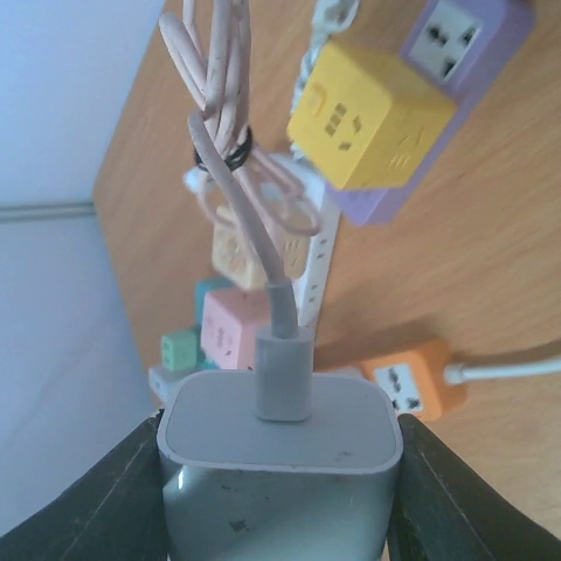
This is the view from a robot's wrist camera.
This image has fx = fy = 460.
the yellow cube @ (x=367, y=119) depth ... 23 centimetres
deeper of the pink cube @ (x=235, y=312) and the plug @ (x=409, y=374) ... The pink cube
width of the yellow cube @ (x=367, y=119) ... 8 centimetres
